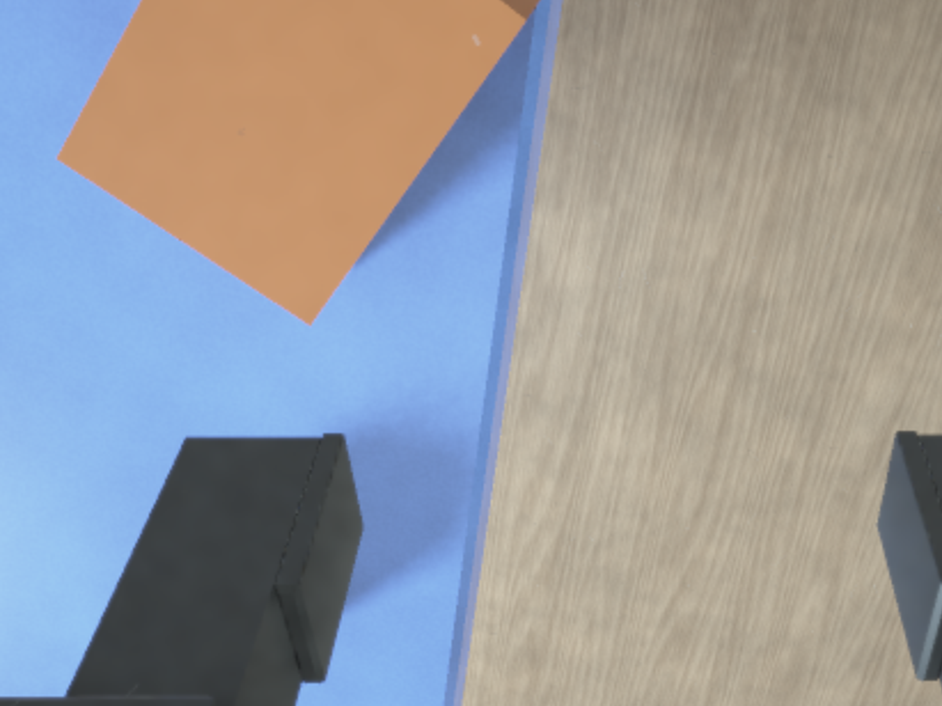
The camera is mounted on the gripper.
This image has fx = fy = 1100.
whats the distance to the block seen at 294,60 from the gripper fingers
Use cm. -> 9 centimeters.
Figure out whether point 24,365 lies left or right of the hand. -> Left.
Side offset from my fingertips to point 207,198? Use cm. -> Left 6 centimeters.
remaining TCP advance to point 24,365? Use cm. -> 8 centimeters.
